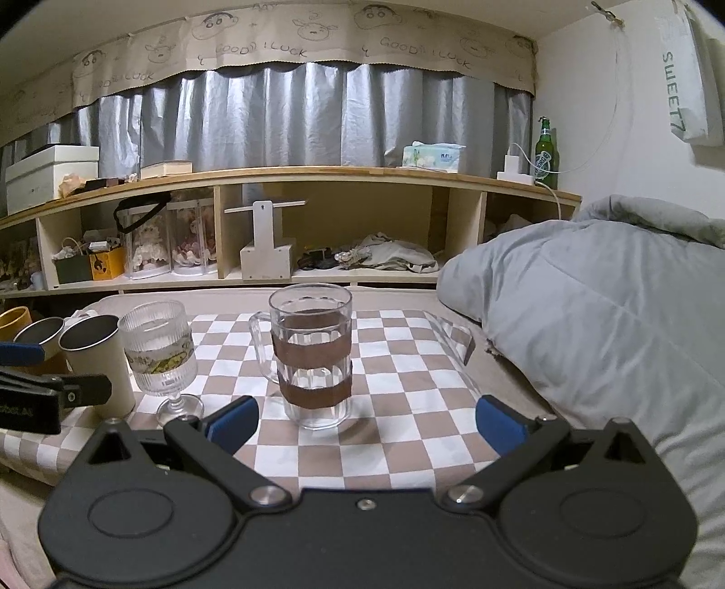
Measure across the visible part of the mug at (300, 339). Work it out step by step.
True span ≈ 13.8 cm
Edge pixels: (300, 284), (300, 426)
Apparent span = 426 - 284 = 142 px
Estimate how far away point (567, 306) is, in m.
0.443
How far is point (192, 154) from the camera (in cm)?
92.6
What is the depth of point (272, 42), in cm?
79.7
